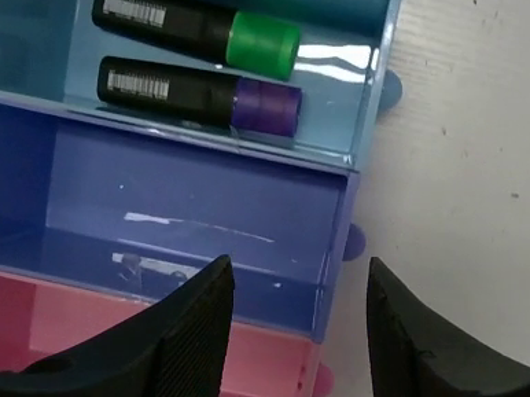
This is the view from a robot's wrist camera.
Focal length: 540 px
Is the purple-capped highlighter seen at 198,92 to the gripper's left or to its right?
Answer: Left.
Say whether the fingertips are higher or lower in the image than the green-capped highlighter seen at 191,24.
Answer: Lower.
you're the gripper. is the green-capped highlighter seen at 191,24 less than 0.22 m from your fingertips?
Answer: Yes.
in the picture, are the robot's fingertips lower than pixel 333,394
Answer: No.
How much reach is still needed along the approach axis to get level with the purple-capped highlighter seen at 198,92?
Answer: 5.3 in.
